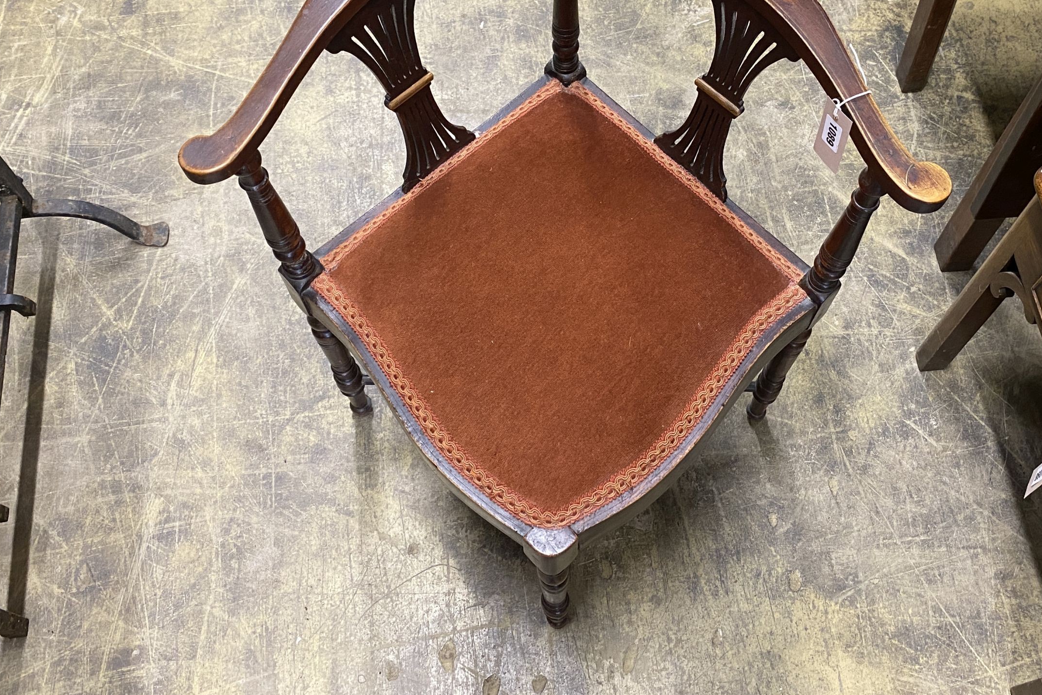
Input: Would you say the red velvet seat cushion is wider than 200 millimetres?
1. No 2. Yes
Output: 2
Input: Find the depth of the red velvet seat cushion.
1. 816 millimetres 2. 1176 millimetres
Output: 2
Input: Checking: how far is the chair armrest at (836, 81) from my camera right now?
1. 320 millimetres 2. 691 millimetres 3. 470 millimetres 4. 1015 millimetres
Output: 4
